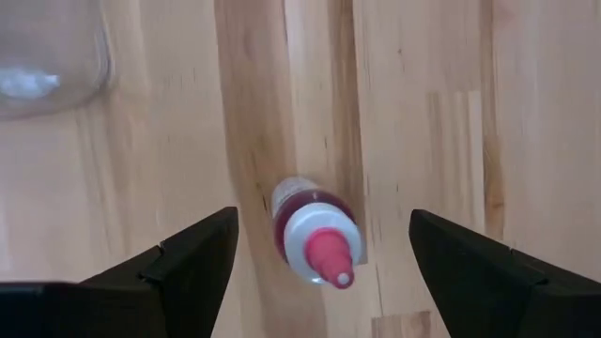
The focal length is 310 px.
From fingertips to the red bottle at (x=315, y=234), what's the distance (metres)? roughly 0.009 m
